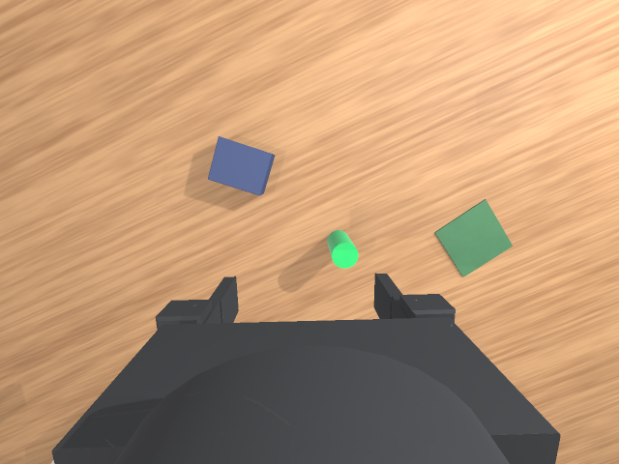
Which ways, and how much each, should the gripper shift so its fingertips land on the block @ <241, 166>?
It needs 5.9 centimetres left, 5.7 centimetres up and 15.6 centimetres forward.

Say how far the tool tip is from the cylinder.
13.3 centimetres from the fingertips.

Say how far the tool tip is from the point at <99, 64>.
roughly 31.2 centimetres

